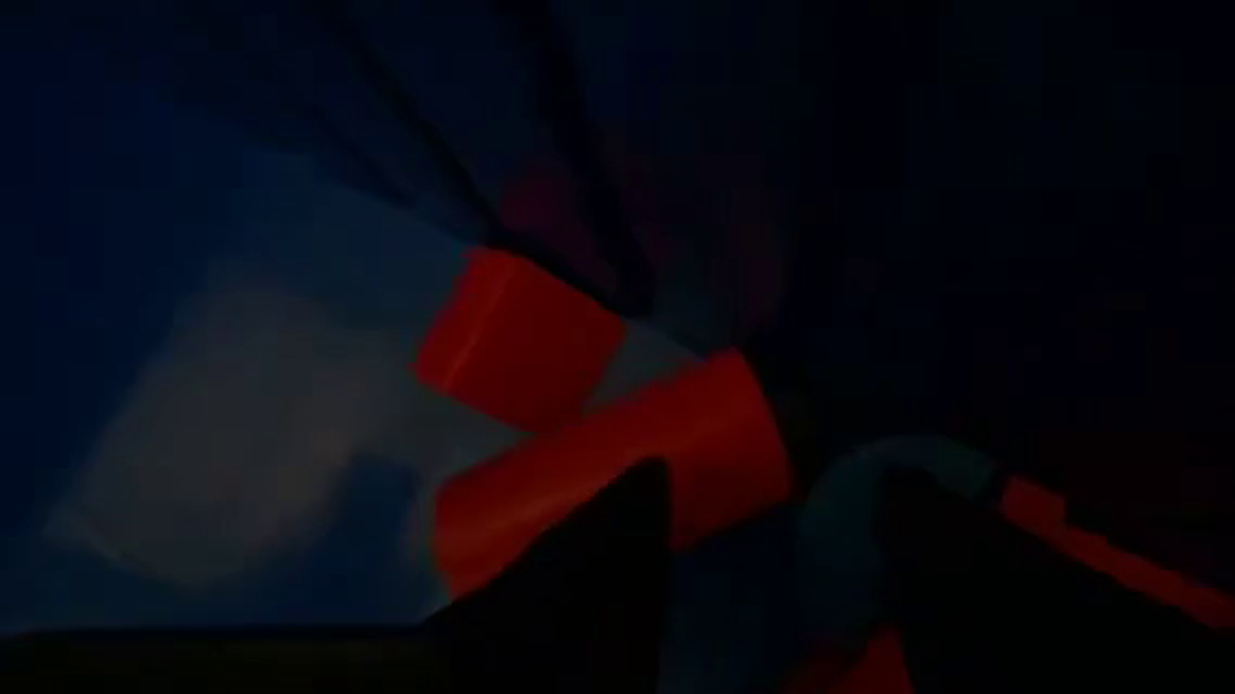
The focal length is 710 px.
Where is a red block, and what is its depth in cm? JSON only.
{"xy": [524, 339], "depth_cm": 14.6}
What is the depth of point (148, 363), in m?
0.17
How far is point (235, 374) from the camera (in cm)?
16.6
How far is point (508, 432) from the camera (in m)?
0.16
